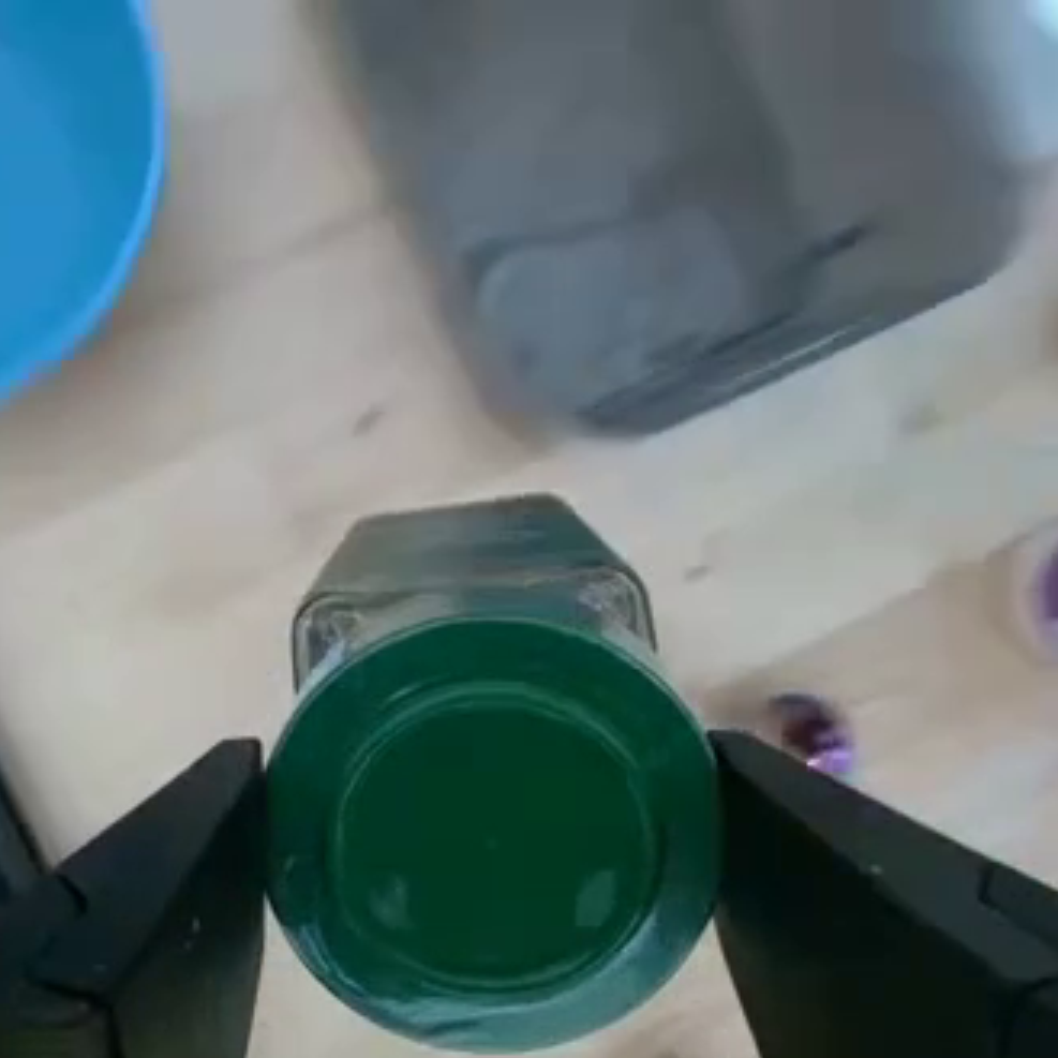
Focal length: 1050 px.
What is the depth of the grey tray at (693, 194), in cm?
35.1
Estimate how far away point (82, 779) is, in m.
0.318
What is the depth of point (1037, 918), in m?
0.066
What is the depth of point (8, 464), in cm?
31.2
